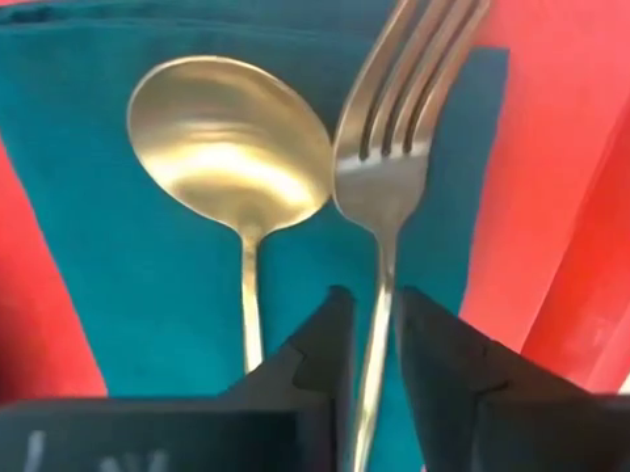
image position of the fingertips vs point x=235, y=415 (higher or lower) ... higher
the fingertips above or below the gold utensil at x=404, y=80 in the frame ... below
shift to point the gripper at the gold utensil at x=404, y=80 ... 0.2 inches right; 2.2 inches up
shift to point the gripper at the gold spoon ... 1.6 inches left; 1.6 inches up
